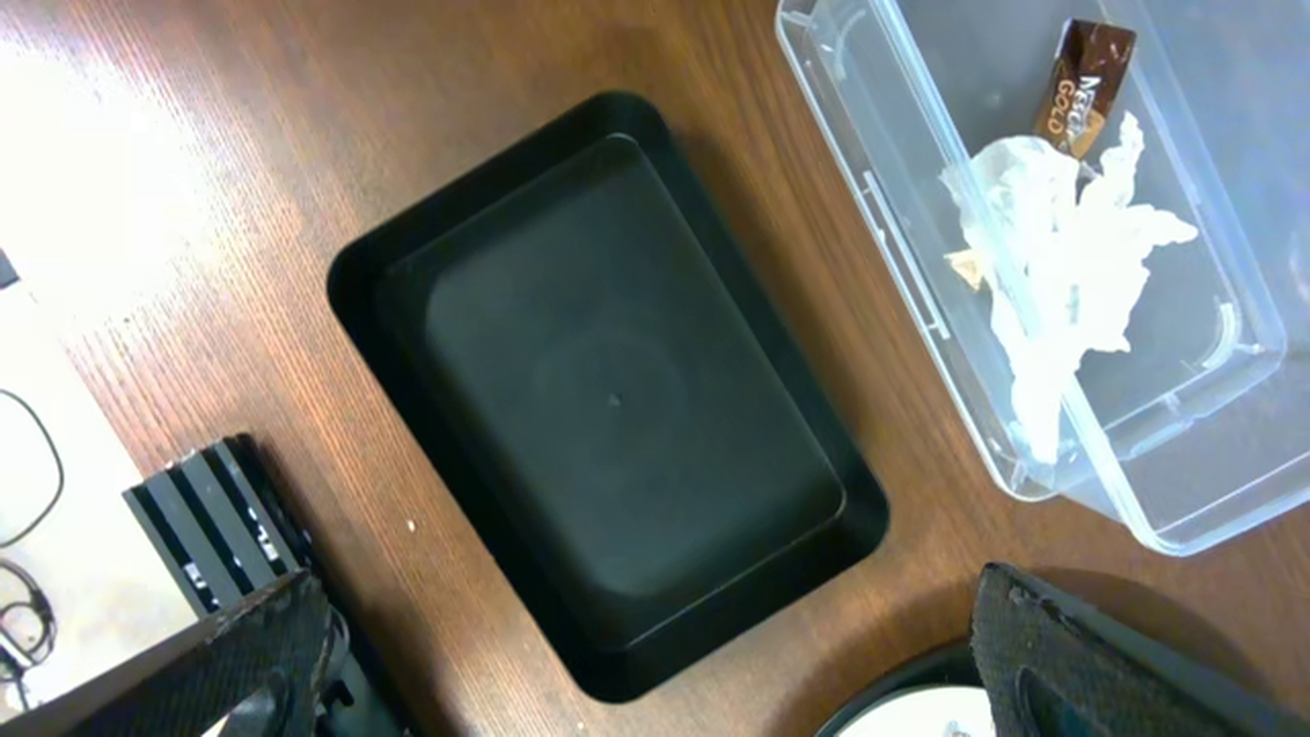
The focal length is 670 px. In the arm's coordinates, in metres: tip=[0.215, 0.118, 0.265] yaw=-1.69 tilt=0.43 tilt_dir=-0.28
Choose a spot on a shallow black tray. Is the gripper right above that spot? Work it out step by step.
Shallow black tray: at (613, 389)
Spot straight below the gripper: (620, 415)
Error right in the picture ~ -0.004 m
Error up in the picture ~ 0.014 m
Picture right, in the arm's axes = (cos(yaw), sin(yaw)) = (cos(-1.69), sin(-1.69)) = (-0.119, -0.993)
Picture up, in the arm's axes = (-sin(yaw), cos(yaw)) = (0.993, -0.119)
Move = error right * picture right + error up * picture up = -0.004 * (-0.119, -0.993) + 0.014 * (0.993, -0.119) = (0.014, 0.002) m
Target = tip + move = (0.215, 0.118) + (0.014, 0.002) = (0.229, 0.120) m
Length of the move = sqrt(0.014**2 + 0.002**2) = 0.014 m
Lined up (within 0.02 m)? 0.014 < 0.02, so yes
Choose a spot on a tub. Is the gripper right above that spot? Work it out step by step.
Tub: at (899, 226)
Spot straight below the gripper: (620, 415)
Error right in the picture ~ 0.154 m
Error up in the picture ~ 0.107 m
Picture right, in the arm's axes = (cos(yaw), sin(yaw)) = (cos(-1.69), sin(-1.69)) = (-0.119, -0.993)
Picture up, in the arm's axes = (-sin(yaw), cos(yaw)) = (0.993, -0.119)
Move = error right * picture right + error up * picture up = 0.154 * (-0.119, -0.993) + 0.107 * (0.993, -0.119) = (0.088, -0.166) m
Target = tip + move = (0.215, 0.118) + (0.088, -0.166) = (0.303, -0.048) m
Length of the move = sqrt(0.088**2 + (-0.166)**2) = 0.188 m
Lined up (within 0.02 m)? 0.188 >= 0.02, so no
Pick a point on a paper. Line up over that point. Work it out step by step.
Paper: at (1055, 244)
Spot straight below the gripper: (620, 415)
Error right in the picture ~ 0.219 m
Error up in the picture ~ 0.092 m
Picture right, in the arm's axes = (cos(yaw), sin(yaw)) = (cos(-1.69), sin(-1.69)) = (-0.119, -0.993)
Picture up, in the arm's axes = (-sin(yaw), cos(yaw)) = (0.993, -0.119)
Move = error right * picture right + error up * picture up = 0.219 * (-0.119, -0.993) + 0.092 * (0.993, -0.119) = (0.065, -0.228) m
Target = tip + move = (0.215, 0.118) + (0.065, -0.228) = (0.280, -0.110) m
Length of the move = sqrt(0.065**2 + (-0.228)**2) = 0.237 m
Lined up before moving (within 0.02 m)? 0.237 >= 0.02, so no
